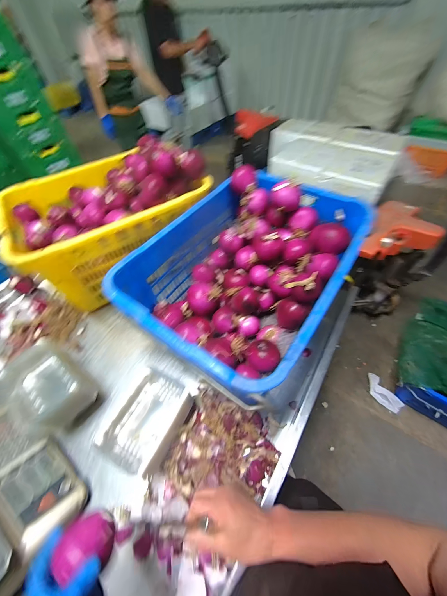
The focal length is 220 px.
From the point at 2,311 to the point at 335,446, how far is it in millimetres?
1599

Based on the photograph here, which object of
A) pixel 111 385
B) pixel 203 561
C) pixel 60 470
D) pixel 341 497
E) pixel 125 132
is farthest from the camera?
pixel 125 132

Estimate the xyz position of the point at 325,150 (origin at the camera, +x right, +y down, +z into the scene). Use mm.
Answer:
(836, -1205, 1813)

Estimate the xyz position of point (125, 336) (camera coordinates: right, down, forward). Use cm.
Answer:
(-32.5, 12.9, 73.4)

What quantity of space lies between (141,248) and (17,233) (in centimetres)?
49.5

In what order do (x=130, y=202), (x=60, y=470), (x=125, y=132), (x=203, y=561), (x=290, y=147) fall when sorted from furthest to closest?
(x=290, y=147), (x=125, y=132), (x=130, y=202), (x=60, y=470), (x=203, y=561)

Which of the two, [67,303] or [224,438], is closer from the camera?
[224,438]

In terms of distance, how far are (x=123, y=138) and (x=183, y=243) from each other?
2.007 m

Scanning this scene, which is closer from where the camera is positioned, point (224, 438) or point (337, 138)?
point (224, 438)

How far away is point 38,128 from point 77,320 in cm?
187.3

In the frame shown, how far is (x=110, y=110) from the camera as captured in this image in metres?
1.782

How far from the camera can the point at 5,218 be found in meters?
0.644

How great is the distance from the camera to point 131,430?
491 mm

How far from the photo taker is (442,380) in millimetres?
1056

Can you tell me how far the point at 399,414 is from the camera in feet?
4.131

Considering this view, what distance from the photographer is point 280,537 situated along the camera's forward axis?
29.6cm

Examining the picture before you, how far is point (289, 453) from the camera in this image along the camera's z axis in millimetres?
501

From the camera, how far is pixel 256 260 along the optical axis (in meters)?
0.659

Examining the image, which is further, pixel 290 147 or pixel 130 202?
pixel 290 147

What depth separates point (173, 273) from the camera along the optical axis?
26.29 inches

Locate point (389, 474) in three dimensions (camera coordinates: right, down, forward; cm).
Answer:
(83.1, 88.3, 111.2)

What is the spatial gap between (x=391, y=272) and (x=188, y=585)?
1.584 metres

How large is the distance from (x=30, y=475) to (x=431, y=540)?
2.271 feet
